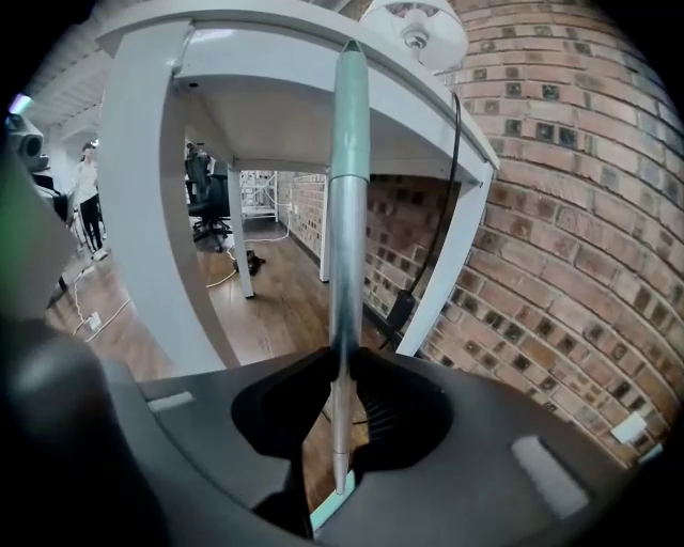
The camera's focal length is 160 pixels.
Of the surface at x=228, y=294 and the table leg at pixel x=461, y=255, which sits deeper in the scene? Don't guess: give "N/A" if it isn't shown. -> My answer is the surface at x=228, y=294.
